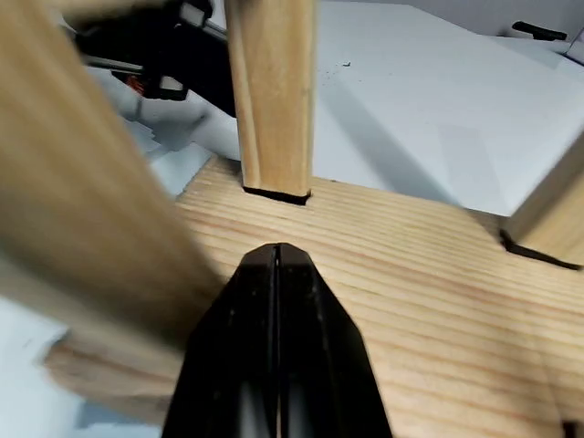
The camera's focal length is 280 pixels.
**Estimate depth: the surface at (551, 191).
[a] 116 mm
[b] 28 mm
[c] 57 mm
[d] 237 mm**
a

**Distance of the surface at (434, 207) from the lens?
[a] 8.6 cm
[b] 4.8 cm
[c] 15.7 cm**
c

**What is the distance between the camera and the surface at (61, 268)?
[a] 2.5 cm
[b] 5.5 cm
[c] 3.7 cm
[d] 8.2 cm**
b

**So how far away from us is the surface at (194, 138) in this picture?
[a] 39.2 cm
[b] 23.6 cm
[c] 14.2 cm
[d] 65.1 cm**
b

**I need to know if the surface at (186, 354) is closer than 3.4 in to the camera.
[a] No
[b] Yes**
b

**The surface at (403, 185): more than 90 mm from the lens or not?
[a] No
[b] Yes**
b

